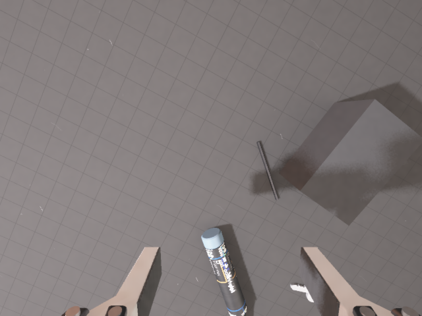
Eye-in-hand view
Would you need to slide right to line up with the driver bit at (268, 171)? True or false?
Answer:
True
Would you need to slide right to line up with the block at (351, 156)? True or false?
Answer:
True
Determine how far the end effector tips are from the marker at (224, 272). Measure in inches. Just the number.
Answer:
3.5
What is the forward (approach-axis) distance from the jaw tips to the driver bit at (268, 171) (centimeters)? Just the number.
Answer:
8.4
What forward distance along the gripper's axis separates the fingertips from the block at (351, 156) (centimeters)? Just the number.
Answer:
3.9
